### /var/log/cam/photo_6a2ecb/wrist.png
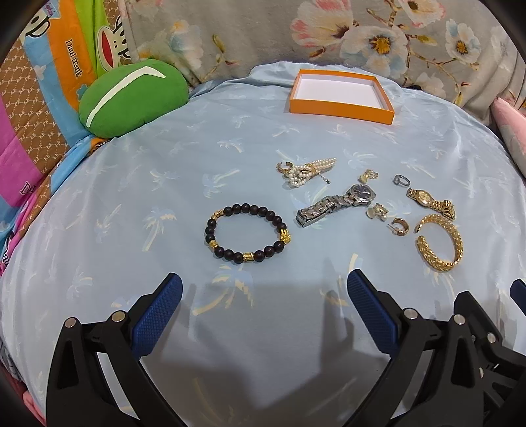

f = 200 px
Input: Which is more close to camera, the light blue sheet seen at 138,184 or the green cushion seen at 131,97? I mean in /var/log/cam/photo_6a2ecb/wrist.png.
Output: The light blue sheet.
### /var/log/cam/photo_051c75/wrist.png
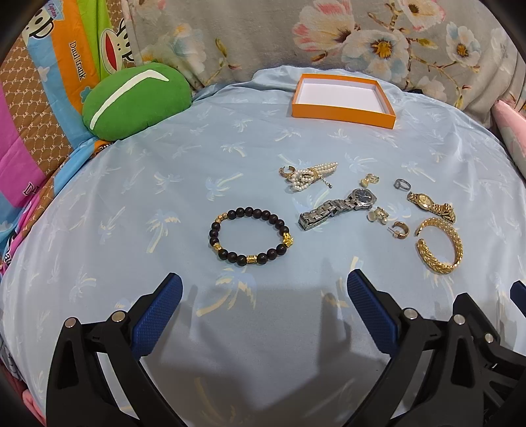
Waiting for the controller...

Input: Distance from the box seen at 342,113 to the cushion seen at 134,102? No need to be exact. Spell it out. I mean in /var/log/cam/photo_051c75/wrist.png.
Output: Fifty-three centimetres.
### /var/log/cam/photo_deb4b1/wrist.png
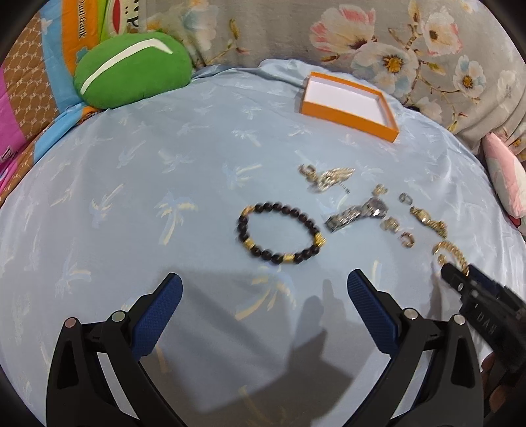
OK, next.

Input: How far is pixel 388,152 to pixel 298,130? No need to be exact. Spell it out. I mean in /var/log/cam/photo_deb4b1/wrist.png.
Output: Seventeen centimetres.
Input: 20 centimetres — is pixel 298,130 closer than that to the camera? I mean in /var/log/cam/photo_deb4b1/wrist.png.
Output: No.
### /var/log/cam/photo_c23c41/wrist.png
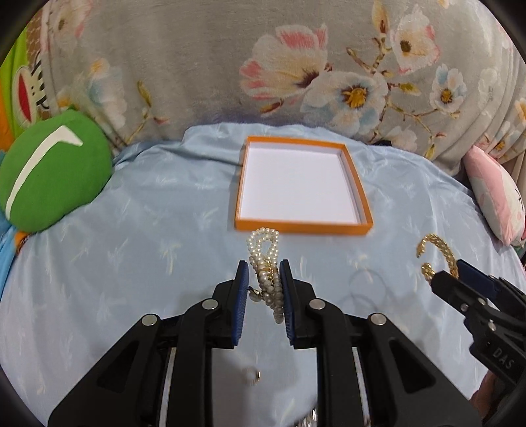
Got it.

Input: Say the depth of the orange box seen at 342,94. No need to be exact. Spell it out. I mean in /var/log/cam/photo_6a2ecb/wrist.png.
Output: Thirty-nine centimetres.
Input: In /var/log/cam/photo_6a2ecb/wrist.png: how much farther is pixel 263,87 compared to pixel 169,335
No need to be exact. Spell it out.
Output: Thirty-five centimetres.
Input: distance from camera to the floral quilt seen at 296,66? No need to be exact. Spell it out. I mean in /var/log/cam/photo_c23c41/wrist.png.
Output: Thirty-two centimetres.
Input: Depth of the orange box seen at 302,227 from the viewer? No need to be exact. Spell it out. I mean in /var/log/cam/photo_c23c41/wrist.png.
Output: Twenty-eight centimetres.
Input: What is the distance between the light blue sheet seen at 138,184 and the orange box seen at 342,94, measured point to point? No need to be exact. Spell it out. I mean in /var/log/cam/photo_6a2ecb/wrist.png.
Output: Forty-six centimetres.
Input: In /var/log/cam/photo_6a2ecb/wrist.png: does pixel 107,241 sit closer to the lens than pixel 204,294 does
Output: No.
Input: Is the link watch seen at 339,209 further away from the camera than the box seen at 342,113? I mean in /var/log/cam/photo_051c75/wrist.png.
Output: No.
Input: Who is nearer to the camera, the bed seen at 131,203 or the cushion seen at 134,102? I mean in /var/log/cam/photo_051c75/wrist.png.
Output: The bed.
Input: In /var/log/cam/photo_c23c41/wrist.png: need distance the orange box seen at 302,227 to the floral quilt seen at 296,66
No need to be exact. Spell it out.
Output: Thirty-two centimetres.
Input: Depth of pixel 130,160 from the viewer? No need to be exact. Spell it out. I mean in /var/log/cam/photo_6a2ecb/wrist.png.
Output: Twenty-nine centimetres.
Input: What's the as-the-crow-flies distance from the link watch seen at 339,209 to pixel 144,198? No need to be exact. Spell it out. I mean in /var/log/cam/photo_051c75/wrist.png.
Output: Twenty-two centimetres.
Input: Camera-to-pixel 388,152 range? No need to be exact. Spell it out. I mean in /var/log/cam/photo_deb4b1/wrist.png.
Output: Thirty centimetres.
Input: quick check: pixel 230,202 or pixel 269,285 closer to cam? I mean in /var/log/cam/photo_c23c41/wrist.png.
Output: Pixel 269,285.
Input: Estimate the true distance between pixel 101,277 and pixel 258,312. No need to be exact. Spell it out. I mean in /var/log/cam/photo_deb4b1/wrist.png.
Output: Twelve centimetres.
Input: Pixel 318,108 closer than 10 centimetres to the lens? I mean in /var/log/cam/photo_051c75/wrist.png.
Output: No.
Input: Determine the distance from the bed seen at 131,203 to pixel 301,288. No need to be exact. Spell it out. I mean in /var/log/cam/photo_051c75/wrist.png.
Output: Twenty-two centimetres.
